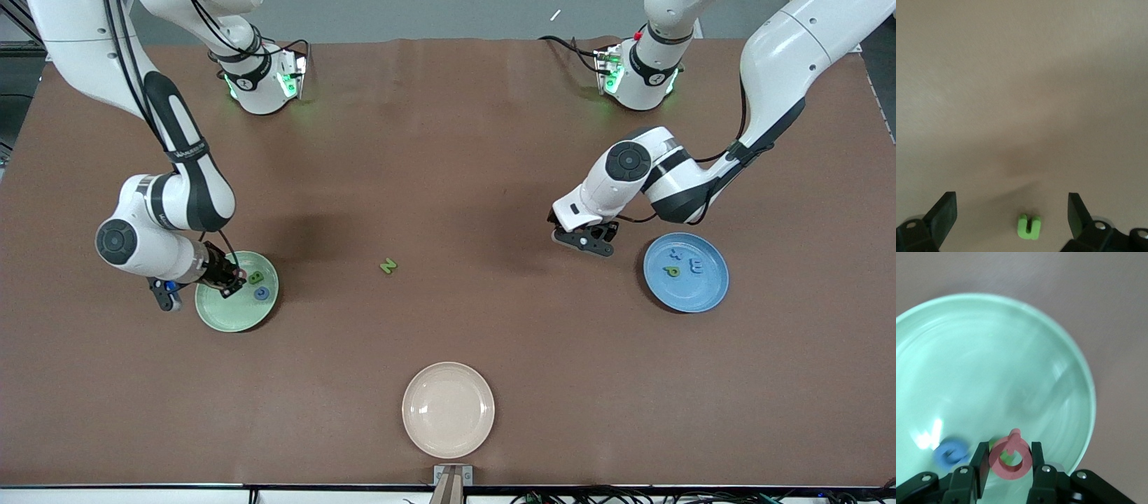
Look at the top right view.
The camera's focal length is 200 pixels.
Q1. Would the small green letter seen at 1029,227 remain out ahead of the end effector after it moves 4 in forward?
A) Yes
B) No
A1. B

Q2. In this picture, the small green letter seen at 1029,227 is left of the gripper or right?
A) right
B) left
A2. A

